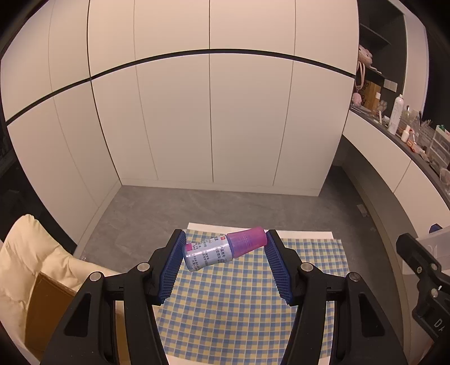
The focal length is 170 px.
the small bottle @ (222, 247) est. width - 1.8 centimetres
the small bottle @ (222, 247)/the blue-and-yellow checked cloth @ (224, 313) farther from lens - the blue-and-yellow checked cloth
